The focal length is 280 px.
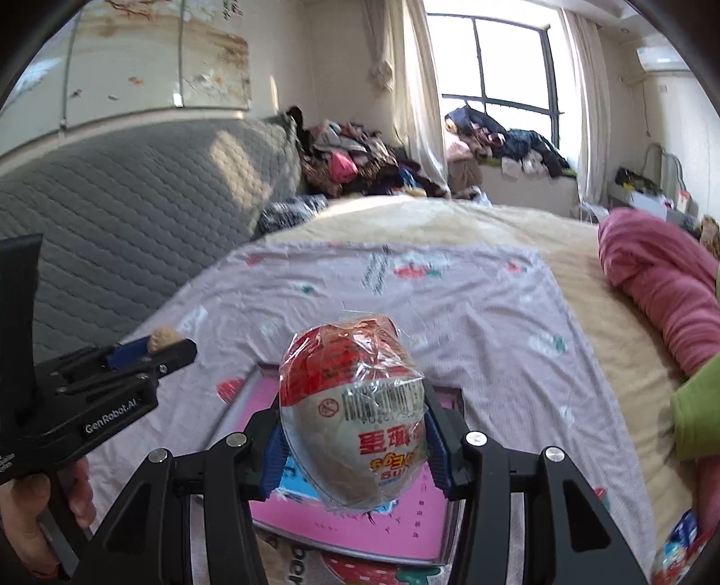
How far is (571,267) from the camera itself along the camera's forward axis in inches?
25.35

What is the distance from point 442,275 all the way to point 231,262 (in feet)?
2.018

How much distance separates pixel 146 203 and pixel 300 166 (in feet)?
3.681

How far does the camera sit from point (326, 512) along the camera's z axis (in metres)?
0.241

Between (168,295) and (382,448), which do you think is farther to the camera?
(168,295)

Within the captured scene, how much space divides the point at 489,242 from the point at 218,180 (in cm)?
102.8

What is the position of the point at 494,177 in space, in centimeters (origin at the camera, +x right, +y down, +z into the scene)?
(128.1, -128.1, 212.0)

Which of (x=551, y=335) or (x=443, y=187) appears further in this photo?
(x=443, y=187)

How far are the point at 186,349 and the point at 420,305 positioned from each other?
43.5 centimetres

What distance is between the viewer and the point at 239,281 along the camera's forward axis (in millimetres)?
678

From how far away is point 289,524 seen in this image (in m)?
0.228

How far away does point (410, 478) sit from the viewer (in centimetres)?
7.8

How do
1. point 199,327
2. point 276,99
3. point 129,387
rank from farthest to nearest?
point 276,99 → point 199,327 → point 129,387

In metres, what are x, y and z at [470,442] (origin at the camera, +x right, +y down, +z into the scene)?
(0.033, 0.037, 0.069)

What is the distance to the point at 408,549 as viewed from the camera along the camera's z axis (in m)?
0.198

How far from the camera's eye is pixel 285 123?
1.369m

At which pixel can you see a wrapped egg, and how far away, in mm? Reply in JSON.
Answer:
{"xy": [353, 419], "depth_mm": 73}

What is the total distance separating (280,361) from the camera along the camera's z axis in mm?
443
